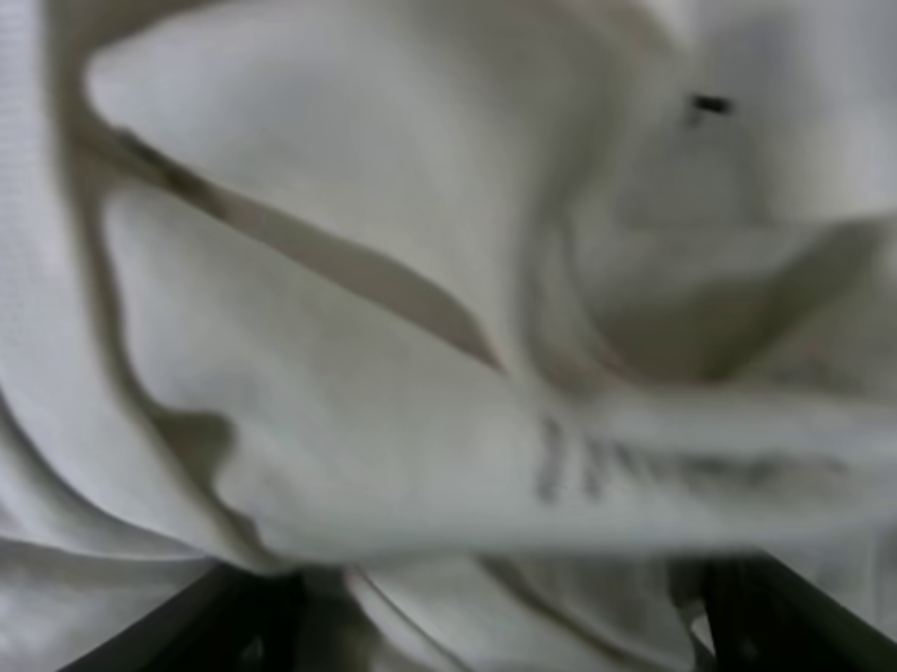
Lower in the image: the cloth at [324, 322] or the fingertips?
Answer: The fingertips
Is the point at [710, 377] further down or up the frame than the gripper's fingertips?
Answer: Up
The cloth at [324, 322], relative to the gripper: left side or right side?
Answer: Left!
